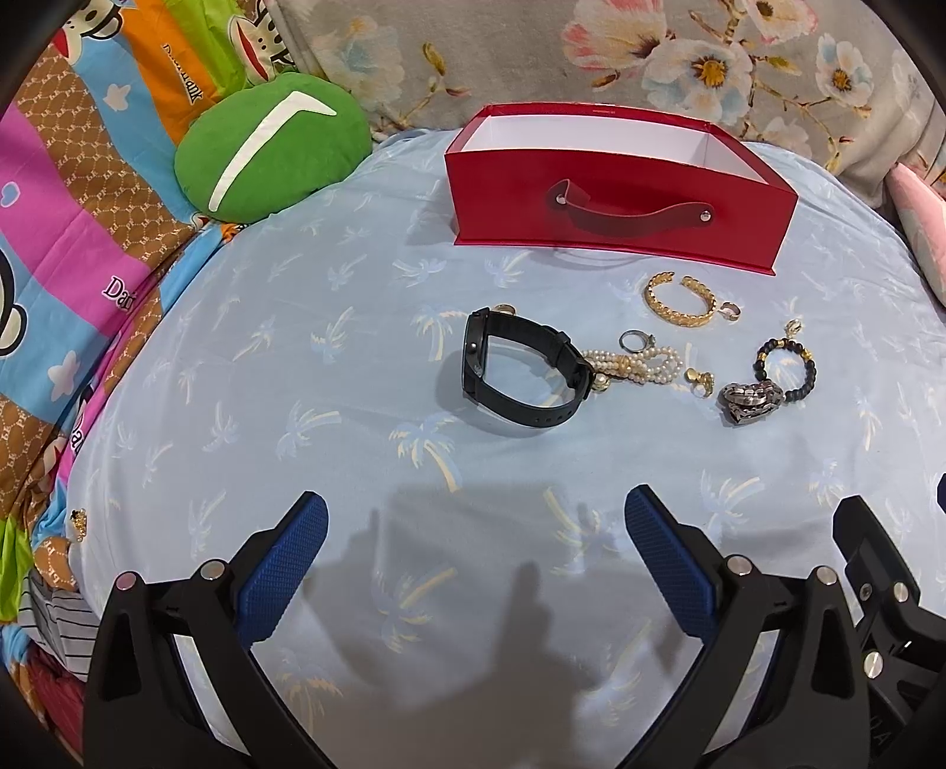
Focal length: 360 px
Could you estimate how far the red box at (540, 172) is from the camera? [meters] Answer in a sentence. It's about 0.255 m away.
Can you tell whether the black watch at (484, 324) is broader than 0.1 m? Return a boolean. false
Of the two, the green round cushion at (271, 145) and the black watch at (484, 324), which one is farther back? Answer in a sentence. The green round cushion is deeper.
